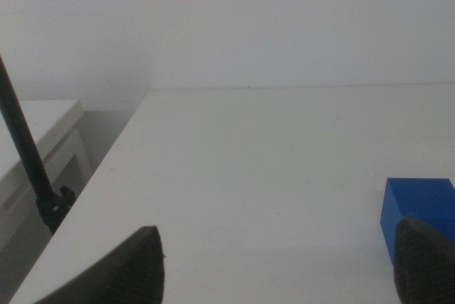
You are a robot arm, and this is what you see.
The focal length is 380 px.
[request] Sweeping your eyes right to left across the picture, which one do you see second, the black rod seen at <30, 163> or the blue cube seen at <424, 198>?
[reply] the black rod
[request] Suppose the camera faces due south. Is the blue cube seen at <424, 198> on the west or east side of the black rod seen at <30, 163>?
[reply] west
